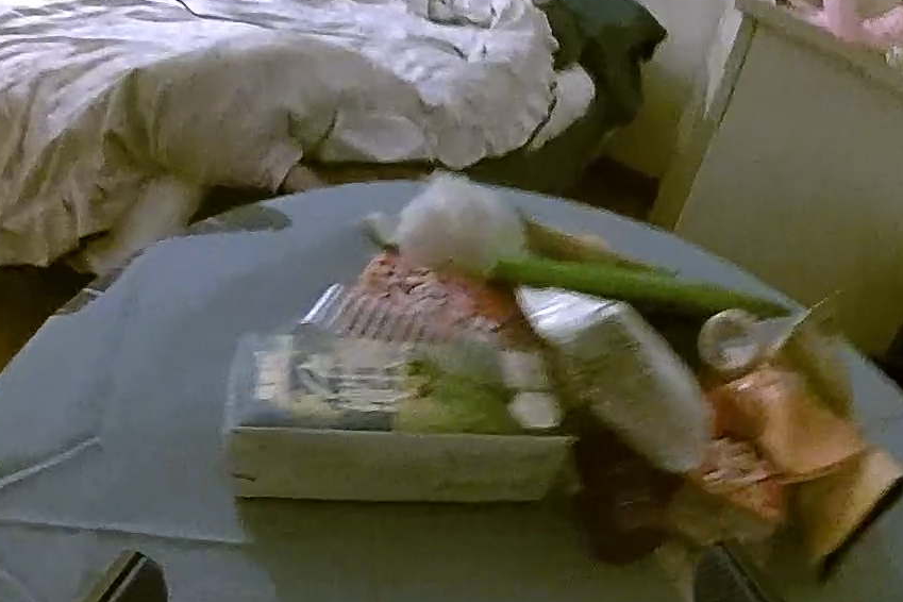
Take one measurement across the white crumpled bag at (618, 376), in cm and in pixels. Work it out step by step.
Real size ≈ 3.8 cm
Edge pixels: (583, 410), (661, 336)
Size in the image = √((661 - 583)² + (410 - 336)²) = 108 px
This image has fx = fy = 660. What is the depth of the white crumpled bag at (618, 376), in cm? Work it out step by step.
Distance from the camera = focal length · real size / size in the image = 660 · 3.8 / 108 = 23.2 cm
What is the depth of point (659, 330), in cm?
28.5
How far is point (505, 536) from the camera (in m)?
0.242
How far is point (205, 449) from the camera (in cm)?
23.7
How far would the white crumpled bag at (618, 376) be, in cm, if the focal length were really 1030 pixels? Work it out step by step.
Distance from the camera = focal length · real size / size in the image = 1030 · 3.8 / 108 = 36.2 cm
